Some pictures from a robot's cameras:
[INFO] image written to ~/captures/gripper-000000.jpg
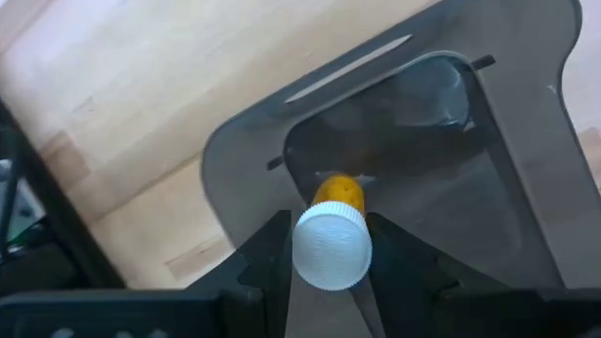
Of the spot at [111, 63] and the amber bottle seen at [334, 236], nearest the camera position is the amber bottle seen at [334, 236].
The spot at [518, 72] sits 16.7 centimeters from the camera.
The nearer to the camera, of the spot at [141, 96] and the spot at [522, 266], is the spot at [522, 266].
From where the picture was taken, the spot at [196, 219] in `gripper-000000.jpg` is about 23.2 centimeters away.
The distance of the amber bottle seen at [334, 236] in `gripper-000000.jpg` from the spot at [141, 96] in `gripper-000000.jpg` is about 18.8 centimeters.
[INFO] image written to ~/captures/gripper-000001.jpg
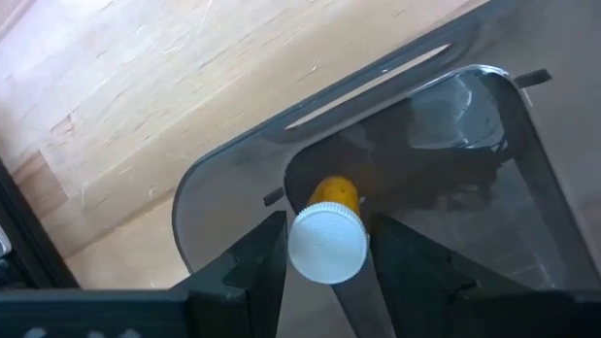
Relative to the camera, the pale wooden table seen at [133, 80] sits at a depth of 18.7 centimeters.
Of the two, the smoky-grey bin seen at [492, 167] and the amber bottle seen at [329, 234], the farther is the smoky-grey bin.
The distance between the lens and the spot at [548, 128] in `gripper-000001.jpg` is 14.0 centimeters.
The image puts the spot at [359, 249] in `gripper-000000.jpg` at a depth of 9.6 centimeters.
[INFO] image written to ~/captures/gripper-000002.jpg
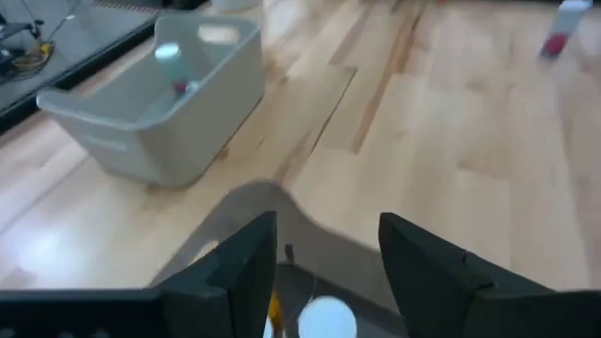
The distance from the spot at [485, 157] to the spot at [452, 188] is 5.4 centimeters.
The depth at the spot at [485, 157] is 29.2 centimeters.
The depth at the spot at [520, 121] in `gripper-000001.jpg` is 14.1 centimeters.
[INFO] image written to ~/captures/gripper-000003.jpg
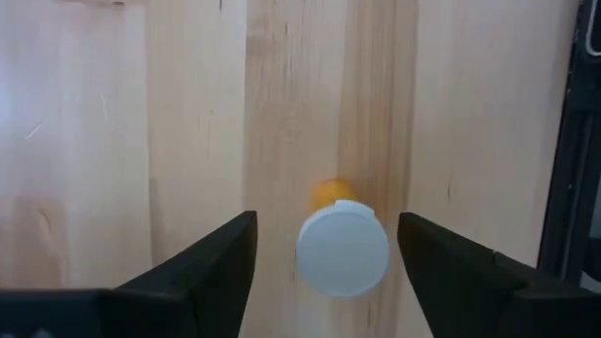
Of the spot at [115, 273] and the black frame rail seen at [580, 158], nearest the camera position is the black frame rail seen at [580, 158].
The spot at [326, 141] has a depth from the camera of 14.8 centimeters.
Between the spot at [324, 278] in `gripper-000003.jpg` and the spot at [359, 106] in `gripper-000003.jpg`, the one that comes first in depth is the spot at [324, 278] in `gripper-000003.jpg`.
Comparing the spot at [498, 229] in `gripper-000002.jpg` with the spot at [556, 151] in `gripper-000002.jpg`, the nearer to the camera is the spot at [498, 229] in `gripper-000002.jpg`.
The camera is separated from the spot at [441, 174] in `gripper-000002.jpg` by 28.3 centimeters.
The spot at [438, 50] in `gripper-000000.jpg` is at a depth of 17.3 centimeters.
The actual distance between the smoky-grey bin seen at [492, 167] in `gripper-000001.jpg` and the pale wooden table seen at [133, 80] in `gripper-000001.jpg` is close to 20.2 centimeters.
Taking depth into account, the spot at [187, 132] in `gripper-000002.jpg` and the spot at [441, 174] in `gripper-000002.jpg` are 22.4 centimeters apart.
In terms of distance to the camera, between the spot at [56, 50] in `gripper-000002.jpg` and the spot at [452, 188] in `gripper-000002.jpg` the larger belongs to the spot at [56, 50] in `gripper-000002.jpg`.
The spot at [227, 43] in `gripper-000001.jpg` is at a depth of 17.0 centimeters.
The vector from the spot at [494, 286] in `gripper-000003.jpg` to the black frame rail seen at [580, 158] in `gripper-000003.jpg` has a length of 12.3 centimeters.
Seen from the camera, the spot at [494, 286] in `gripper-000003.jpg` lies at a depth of 6.1 centimeters.
